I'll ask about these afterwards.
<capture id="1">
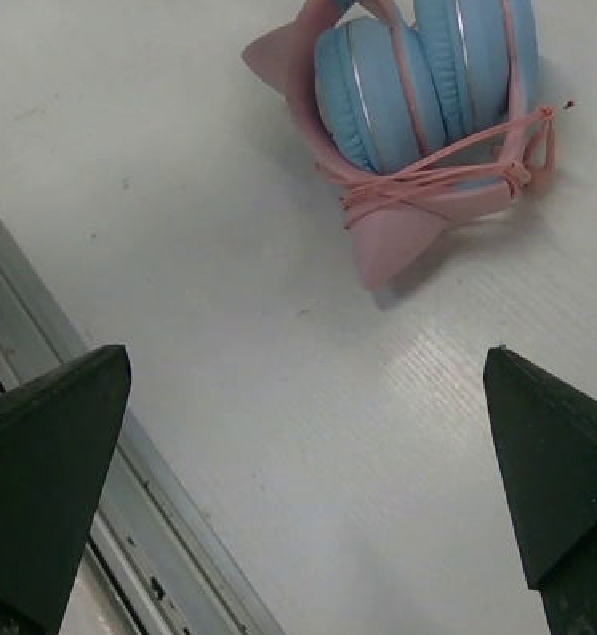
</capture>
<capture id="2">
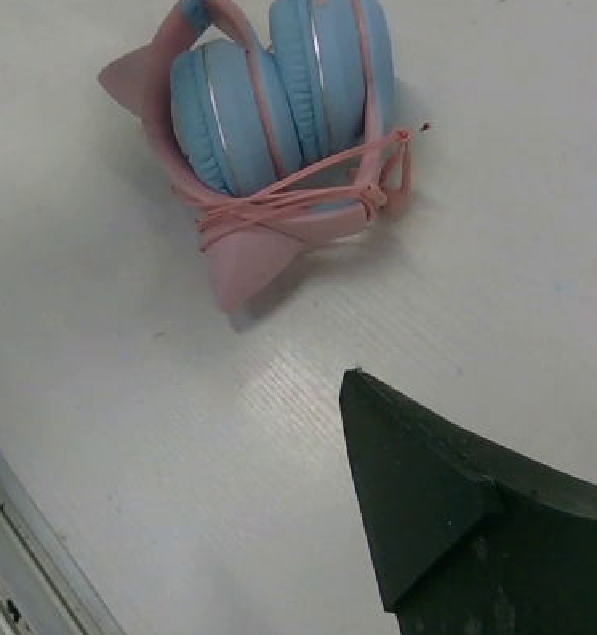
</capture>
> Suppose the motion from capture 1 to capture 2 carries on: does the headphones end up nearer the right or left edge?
left
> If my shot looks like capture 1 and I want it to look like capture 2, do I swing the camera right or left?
right
